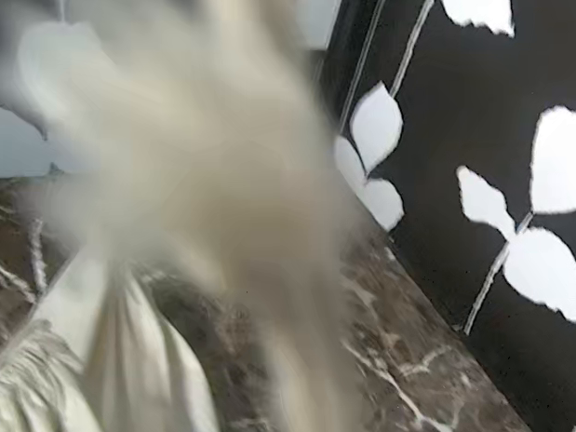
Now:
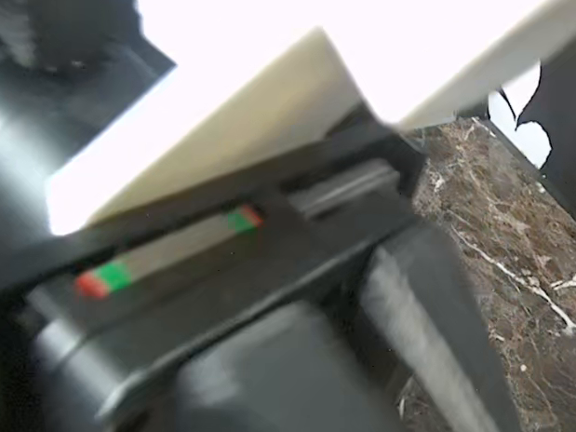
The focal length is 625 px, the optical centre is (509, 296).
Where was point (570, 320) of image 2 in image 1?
[419, 412]
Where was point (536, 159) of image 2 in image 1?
[385, 221]
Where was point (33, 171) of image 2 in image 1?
out of view
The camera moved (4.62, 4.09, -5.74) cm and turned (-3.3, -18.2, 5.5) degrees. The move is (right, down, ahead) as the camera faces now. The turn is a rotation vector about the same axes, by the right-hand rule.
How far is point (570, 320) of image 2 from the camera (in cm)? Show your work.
Same point in image 1: (419, 412)
Lens distortion: small, but non-square pixels can throw off triangulation
Depth by eye ≈ 61.0 cm
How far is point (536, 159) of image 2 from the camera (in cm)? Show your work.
Same point in image 1: (385, 221)
Lens distortion: small, but non-square pixels can throw off triangulation
Depth by eye ≈ 80.7 cm
